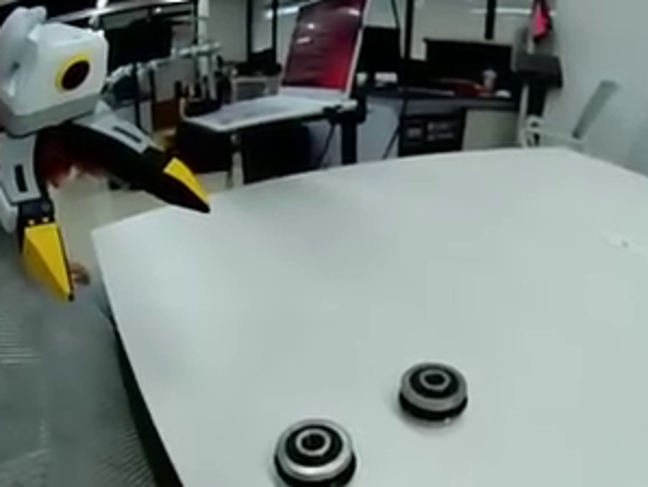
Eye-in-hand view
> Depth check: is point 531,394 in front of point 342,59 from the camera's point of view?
Yes
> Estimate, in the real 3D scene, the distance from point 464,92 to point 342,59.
74.3in
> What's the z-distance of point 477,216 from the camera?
23.5in
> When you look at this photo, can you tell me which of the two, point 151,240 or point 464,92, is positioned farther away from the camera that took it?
Point 464,92
